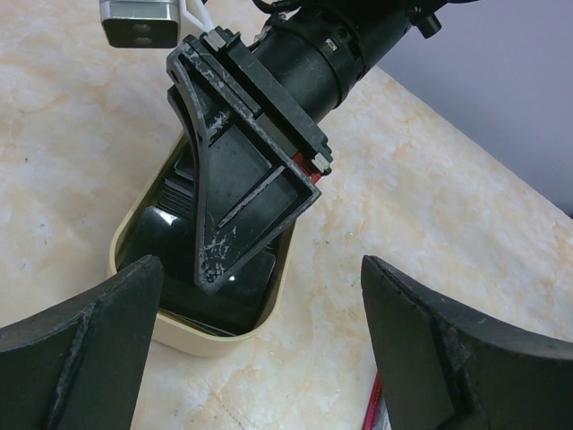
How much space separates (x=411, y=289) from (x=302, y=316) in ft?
0.60

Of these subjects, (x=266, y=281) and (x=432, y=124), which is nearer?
(x=266, y=281)

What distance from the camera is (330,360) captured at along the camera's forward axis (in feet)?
0.89

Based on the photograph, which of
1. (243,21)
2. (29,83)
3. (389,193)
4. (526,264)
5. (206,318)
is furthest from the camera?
(243,21)

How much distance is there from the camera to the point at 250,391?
0.23 meters

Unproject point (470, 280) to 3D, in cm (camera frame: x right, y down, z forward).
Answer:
(17.8, 6.4, 38.6)

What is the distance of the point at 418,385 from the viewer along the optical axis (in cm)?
9.7

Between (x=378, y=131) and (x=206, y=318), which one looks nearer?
(x=206, y=318)

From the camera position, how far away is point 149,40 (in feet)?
0.74

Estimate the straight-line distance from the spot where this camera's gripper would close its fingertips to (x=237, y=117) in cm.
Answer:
8.3

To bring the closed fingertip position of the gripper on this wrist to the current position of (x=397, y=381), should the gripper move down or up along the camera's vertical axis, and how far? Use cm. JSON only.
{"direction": "down", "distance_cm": 2.8}

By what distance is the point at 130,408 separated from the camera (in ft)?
0.37

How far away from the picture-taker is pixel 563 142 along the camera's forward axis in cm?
57.9

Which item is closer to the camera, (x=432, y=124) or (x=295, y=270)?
(x=295, y=270)

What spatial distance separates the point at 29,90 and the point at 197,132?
0.19m

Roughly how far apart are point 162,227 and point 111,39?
115 millimetres

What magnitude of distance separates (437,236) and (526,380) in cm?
36.5

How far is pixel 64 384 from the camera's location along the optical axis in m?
0.07

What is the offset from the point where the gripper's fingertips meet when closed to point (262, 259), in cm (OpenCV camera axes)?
(-0.6, 1.0, 11.0)

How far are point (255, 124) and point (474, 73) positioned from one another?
51.3 cm

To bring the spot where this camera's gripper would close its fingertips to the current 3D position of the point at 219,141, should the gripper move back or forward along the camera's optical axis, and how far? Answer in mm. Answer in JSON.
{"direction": "forward", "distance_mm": 52}

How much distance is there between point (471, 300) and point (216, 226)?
279mm

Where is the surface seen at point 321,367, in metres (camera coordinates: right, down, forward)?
(0.024, 0.104, 0.266)

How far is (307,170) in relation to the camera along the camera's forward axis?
20.9cm

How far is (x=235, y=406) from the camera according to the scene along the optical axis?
227 millimetres

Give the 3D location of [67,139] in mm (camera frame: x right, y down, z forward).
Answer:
(-164, -57, 277)

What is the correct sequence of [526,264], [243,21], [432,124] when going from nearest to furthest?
1. [526,264]
2. [243,21]
3. [432,124]
